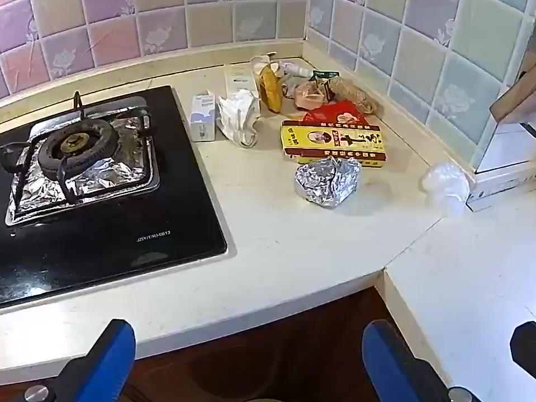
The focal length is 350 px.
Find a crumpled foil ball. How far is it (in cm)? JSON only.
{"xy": [327, 182], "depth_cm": 38.6}
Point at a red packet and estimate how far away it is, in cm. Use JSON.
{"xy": [334, 113], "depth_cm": 51.6}
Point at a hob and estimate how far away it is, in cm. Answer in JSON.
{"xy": [67, 192], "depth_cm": 36.5}
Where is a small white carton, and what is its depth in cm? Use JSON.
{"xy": [203, 116], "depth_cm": 47.8}
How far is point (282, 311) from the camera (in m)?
0.341
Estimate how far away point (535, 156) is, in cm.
42.8
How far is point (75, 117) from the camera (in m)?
0.518
